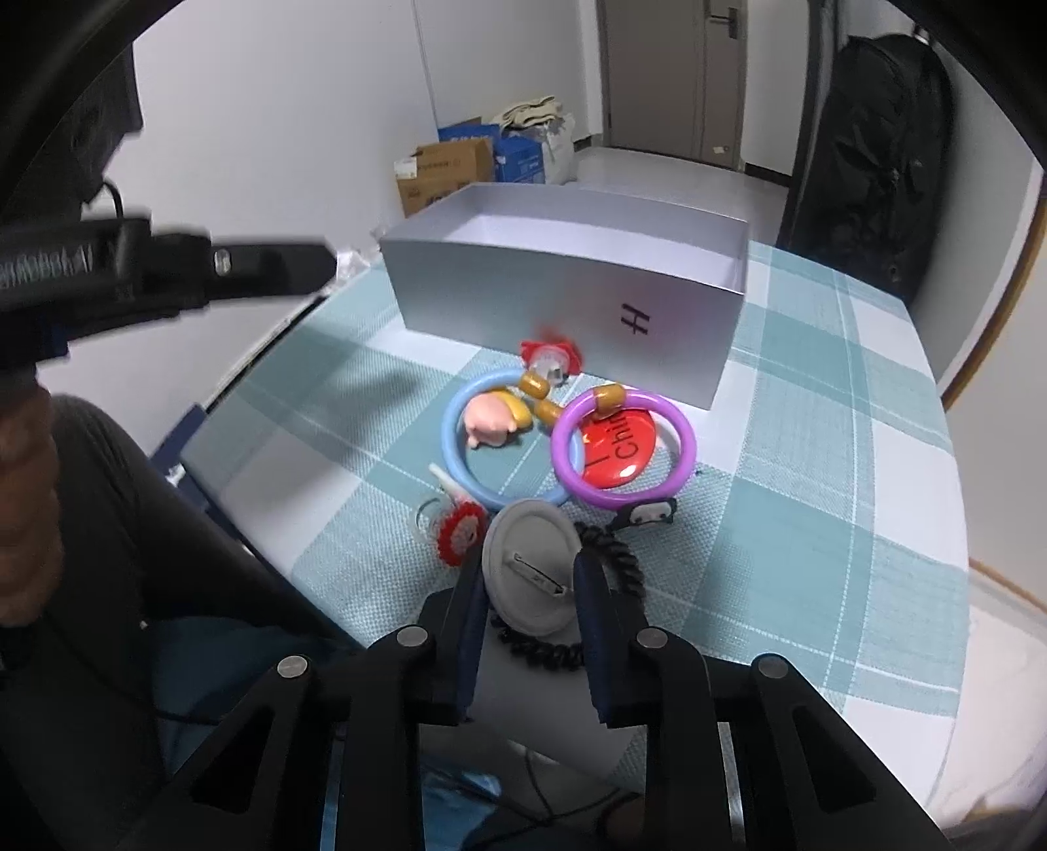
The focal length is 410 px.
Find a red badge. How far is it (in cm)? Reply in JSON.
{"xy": [622, 459], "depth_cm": 15.2}
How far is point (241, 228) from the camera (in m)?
0.666
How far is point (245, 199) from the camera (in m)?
0.633
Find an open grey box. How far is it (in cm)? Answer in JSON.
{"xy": [557, 289], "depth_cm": 16.2}
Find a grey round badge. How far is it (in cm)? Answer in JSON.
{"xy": [531, 557], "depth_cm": 11.8}
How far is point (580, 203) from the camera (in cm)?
21.2
